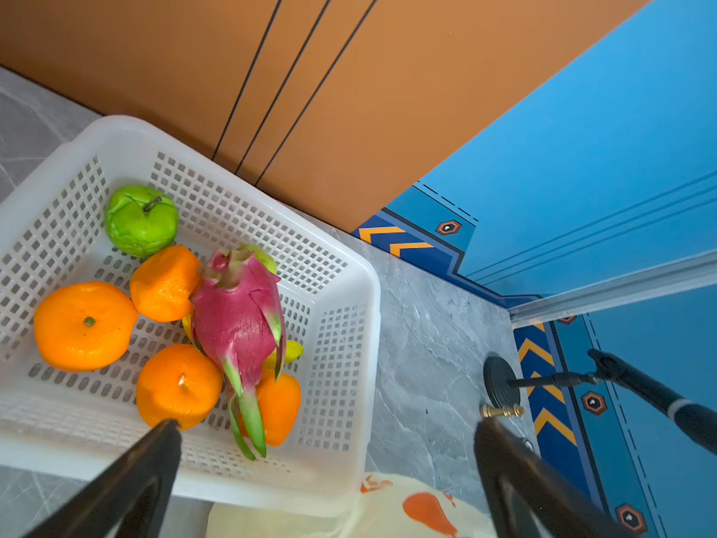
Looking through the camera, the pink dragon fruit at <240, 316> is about two hundred sixty-one millimetres away.
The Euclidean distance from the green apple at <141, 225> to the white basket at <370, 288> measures two hundred sixty-nine millimetres.
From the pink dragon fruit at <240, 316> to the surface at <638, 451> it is eight hundred forty-five millimetres.
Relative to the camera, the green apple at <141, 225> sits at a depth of two hundred seventy-eight millimetres.
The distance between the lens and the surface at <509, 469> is eighty-three millimetres.
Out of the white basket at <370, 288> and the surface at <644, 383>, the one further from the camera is the surface at <644, 383>.
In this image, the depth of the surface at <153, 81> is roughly three hundred thirty-three millimetres.
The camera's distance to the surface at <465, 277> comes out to seven hundred fifty-six millimetres.
